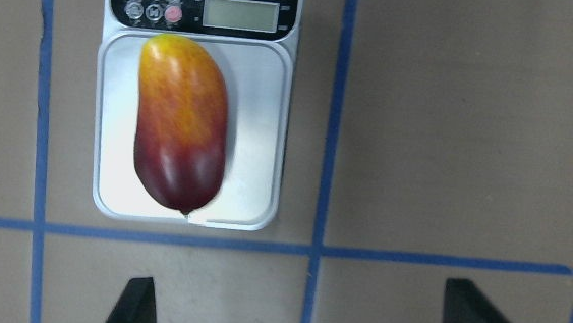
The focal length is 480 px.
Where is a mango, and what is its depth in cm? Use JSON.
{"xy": [180, 138], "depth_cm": 30.3}
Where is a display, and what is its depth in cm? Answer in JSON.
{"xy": [223, 12], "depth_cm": 35.3}
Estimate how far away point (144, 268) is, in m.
0.420
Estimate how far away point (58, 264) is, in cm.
41.8
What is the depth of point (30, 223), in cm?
41.0
